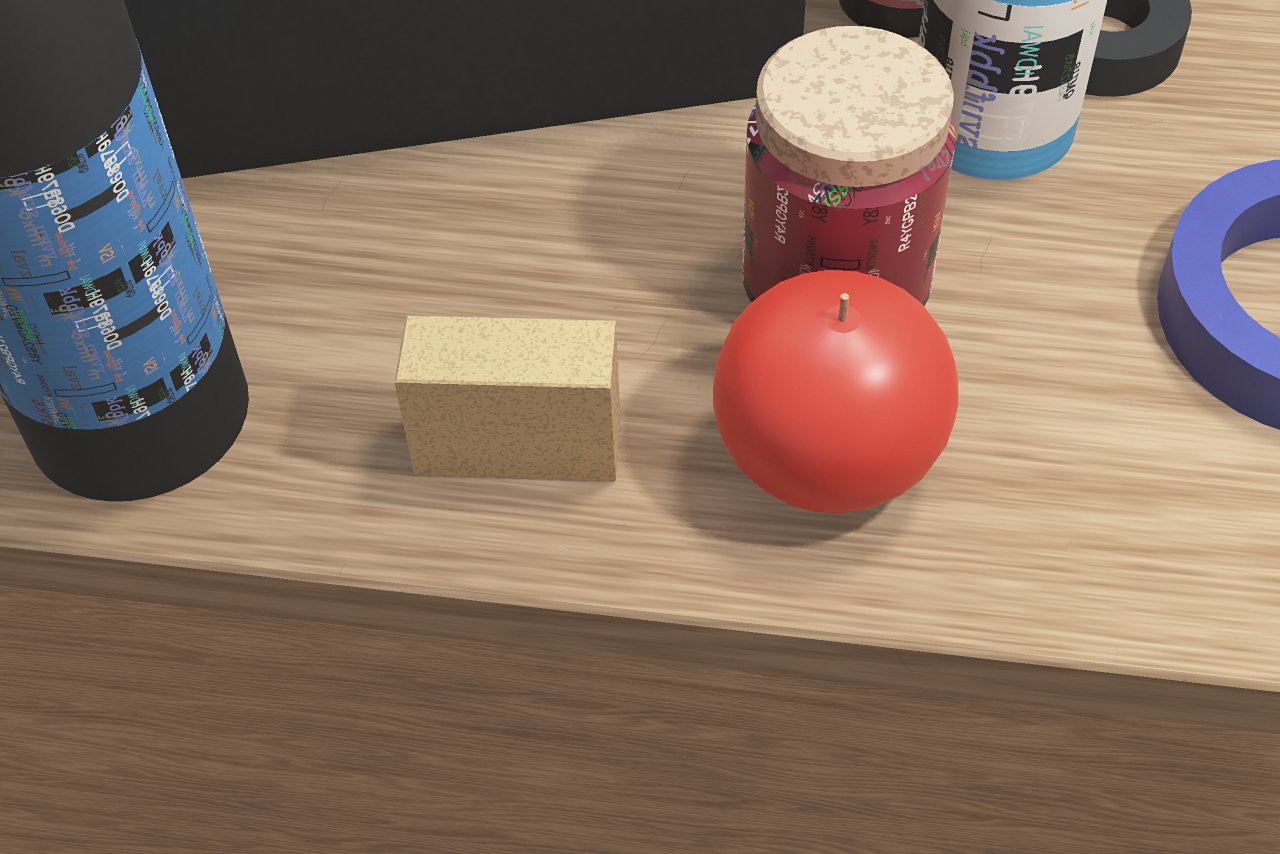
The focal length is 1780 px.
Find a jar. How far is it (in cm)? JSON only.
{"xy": [847, 161], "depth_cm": 54.9}
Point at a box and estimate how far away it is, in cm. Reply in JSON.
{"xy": [510, 397], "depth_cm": 55.6}
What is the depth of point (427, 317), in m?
0.568
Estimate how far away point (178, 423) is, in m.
0.572
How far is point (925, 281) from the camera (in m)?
0.611
